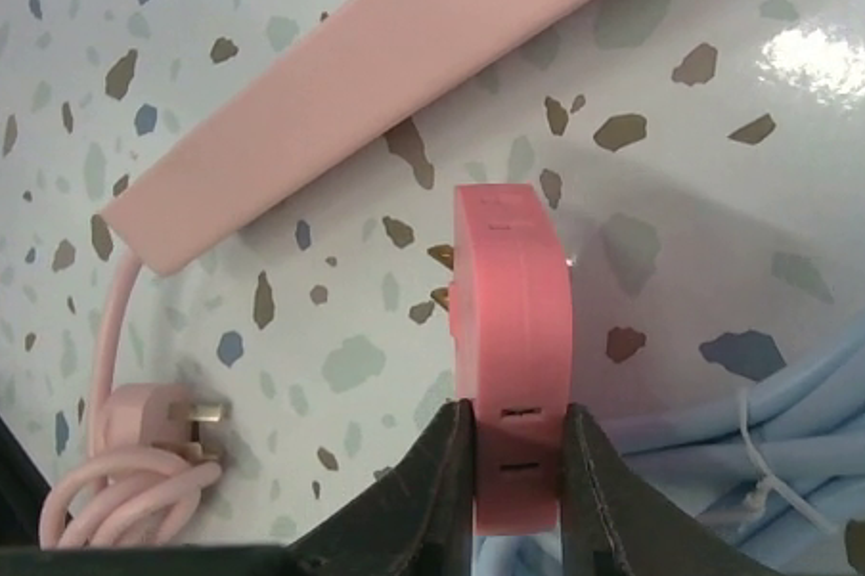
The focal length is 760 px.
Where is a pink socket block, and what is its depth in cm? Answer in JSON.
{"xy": [513, 332], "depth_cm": 12.5}
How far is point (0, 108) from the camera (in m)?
0.359
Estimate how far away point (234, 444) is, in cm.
27.4
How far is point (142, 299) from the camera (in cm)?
30.2
